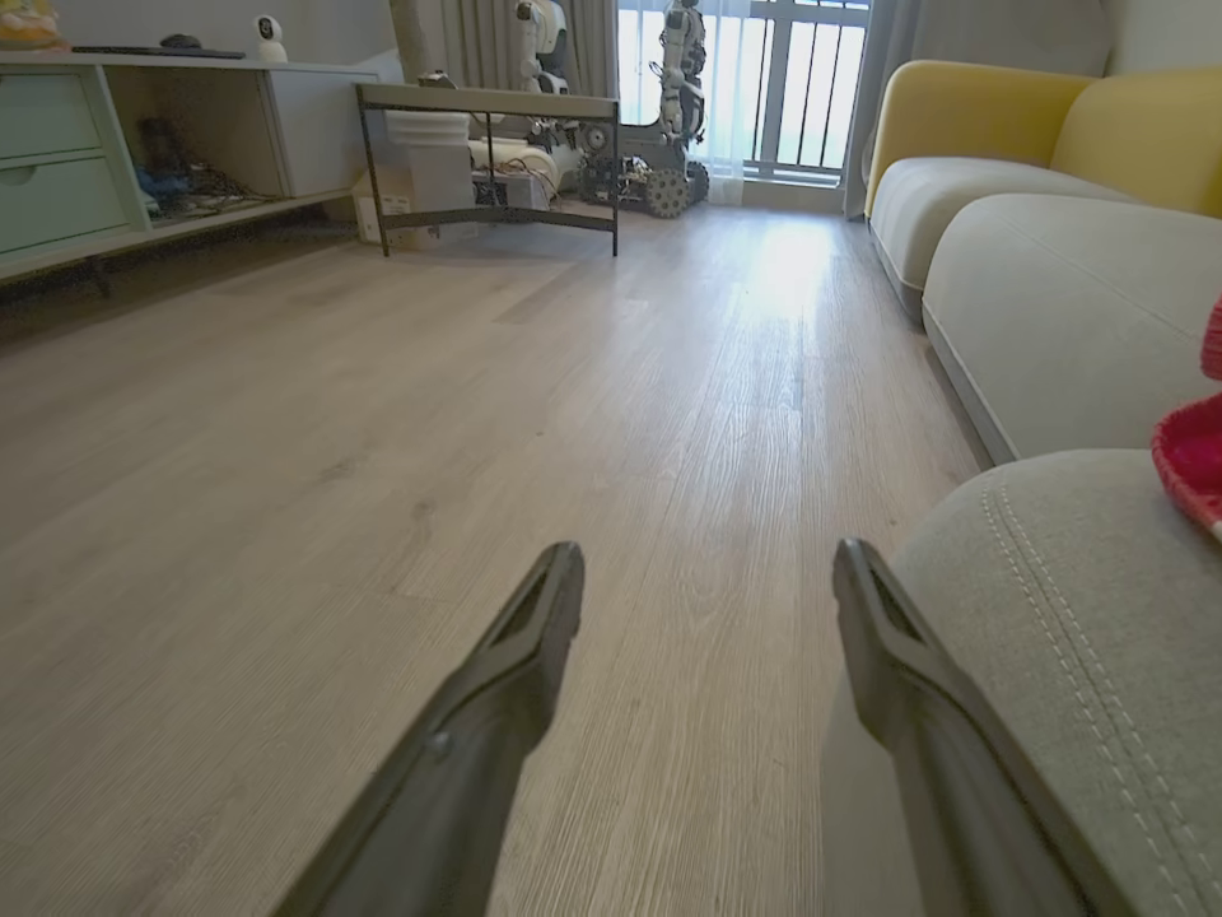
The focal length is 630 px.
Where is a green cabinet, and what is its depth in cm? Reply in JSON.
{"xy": [3, 192], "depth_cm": 109.4}
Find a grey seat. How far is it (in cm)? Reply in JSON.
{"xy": [1097, 661], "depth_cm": 19.4}
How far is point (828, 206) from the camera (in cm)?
339.5
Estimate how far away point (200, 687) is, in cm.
56.4
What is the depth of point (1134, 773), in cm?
16.1
